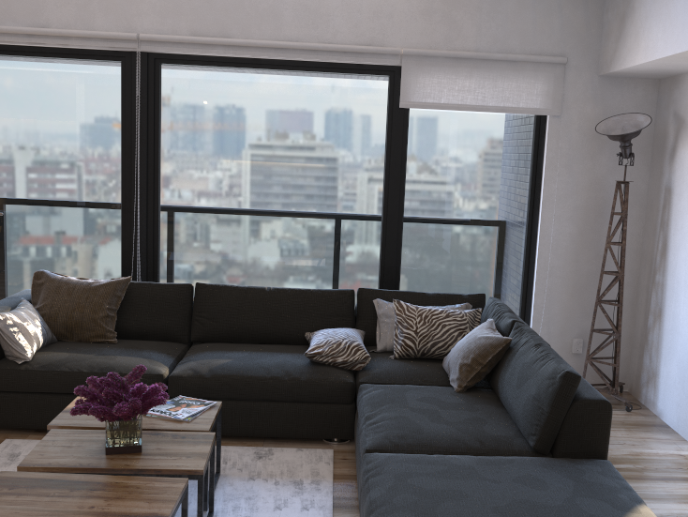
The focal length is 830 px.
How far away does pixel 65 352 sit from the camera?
4441 mm

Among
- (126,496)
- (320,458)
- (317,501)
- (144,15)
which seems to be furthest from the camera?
(144,15)

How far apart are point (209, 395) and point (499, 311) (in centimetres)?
161

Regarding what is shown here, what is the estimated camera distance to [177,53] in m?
5.22

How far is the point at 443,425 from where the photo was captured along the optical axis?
3.50 meters

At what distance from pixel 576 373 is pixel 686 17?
1.87 metres

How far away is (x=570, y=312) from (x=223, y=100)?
8.66 ft

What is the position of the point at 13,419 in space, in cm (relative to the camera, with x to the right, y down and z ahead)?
(-168, 82, 425)

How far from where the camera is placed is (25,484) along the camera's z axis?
280 cm

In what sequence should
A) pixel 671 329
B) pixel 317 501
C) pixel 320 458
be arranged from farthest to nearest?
pixel 671 329 → pixel 320 458 → pixel 317 501

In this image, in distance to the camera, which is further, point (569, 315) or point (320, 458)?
point (569, 315)

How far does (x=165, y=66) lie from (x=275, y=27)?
74cm

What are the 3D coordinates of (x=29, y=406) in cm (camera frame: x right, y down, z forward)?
(-159, 75, 424)

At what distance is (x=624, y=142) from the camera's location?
16.4ft

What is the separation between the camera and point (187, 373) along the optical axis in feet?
14.0

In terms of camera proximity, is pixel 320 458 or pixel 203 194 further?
pixel 203 194

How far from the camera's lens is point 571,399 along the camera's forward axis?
10.7ft

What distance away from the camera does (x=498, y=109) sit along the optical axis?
5266 millimetres

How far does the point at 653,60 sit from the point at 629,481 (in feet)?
7.10

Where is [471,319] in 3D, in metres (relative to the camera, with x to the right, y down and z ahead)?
(0.72, 0.34, 4.65)

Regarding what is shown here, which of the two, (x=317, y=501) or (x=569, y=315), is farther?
(x=569, y=315)

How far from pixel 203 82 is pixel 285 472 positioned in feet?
8.64

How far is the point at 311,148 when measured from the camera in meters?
5.38
